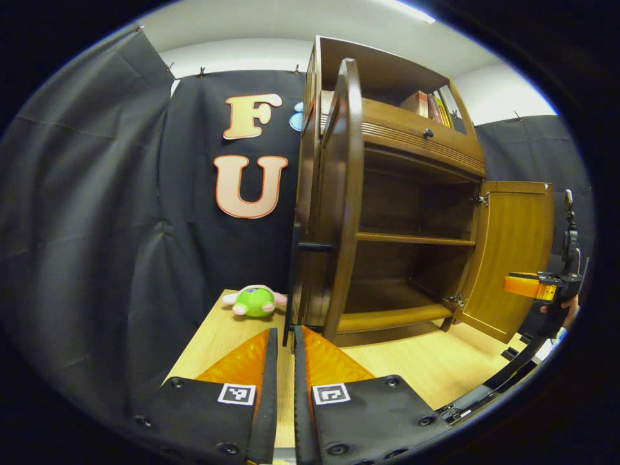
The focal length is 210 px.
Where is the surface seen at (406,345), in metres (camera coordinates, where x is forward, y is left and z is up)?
(0.504, -0.317, -0.393)

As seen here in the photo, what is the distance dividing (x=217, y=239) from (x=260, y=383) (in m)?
0.93

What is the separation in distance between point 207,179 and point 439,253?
42.22 inches

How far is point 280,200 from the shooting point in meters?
0.89

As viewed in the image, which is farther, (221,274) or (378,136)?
(221,274)

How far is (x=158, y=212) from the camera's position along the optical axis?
707mm

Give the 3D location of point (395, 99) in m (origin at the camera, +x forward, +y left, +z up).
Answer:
(0.762, -0.457, 0.746)

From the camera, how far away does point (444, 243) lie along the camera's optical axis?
0.45 m

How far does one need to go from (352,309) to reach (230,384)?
611 mm

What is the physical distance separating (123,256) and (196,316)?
564mm

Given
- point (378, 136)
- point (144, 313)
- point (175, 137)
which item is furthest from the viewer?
point (175, 137)

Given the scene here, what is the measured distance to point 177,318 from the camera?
2.472 ft

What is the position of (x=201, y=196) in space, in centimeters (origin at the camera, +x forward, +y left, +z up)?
(85.2, 49.8, 19.7)

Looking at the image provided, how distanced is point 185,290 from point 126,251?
16.23 inches

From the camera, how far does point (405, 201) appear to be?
83.0cm

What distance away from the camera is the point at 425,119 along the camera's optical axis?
1.448ft

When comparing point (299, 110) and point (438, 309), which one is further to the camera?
point (299, 110)

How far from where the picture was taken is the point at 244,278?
961 mm

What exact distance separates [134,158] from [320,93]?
0.70 meters

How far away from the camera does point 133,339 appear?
1.517ft

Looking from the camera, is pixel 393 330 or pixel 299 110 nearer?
pixel 393 330

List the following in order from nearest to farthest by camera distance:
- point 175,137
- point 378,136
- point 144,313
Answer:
point 378,136 → point 144,313 → point 175,137

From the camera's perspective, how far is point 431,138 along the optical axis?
446 millimetres
